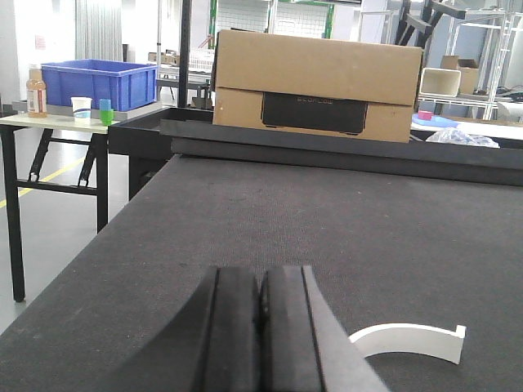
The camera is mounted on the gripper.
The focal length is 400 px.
- Hey, which is nearer the camera, the PVC pipe seen at (409, 335) or the blue bin seen at (98, 84)? Reply in plain English.
- The PVC pipe is nearer.
- How wide is the cardboard box seen at (319, 82) from the gripper's point of view, in centimeters? Reply in plain English.
- 21.2 cm wide.
- What's the distance to the cardboard box seen at (319, 82) from the camera position, in centimeters? Reply in plain English.
- Maybe 90.4 cm.
- How much distance separates the camera from the side table seen at (49, 122), in centimeters? Reply in plain English.
- The camera is 133.7 cm from the side table seen at (49, 122).
- What distance is the dark table mat seen at (327, 220) from the camera at, in centimeters? Reply in plain English.
- The depth is 63.5 cm.
